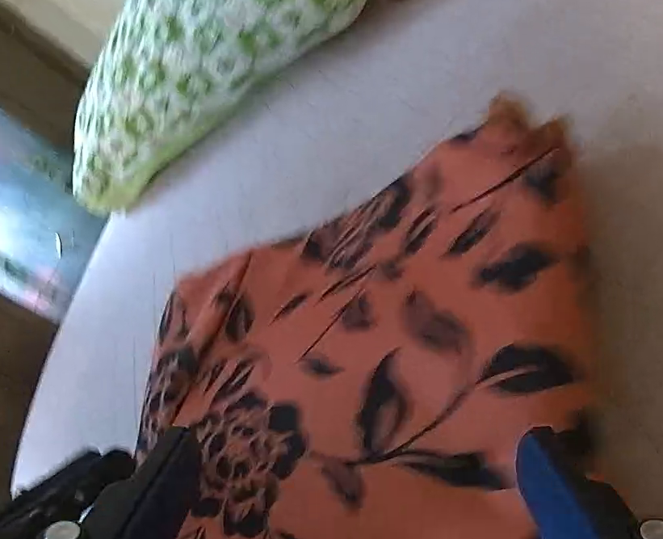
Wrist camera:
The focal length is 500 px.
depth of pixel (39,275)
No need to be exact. approx. 99 cm
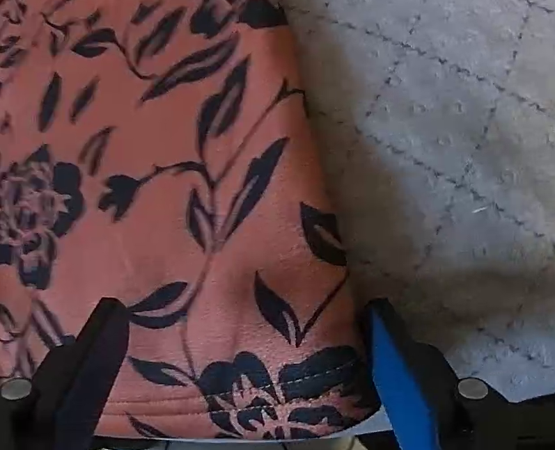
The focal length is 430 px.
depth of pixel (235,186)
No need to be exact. approx. 12 cm
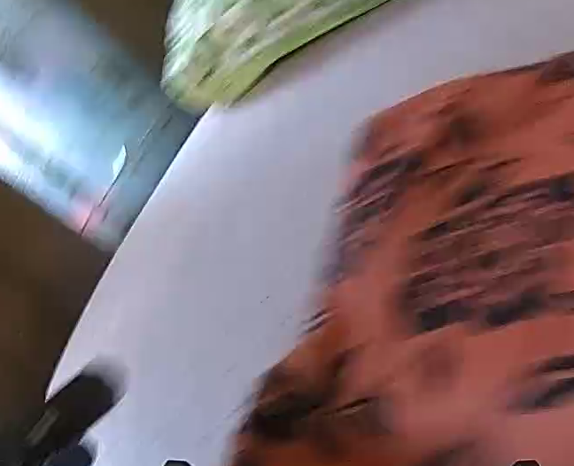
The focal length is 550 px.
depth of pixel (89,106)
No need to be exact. approx. 108 cm
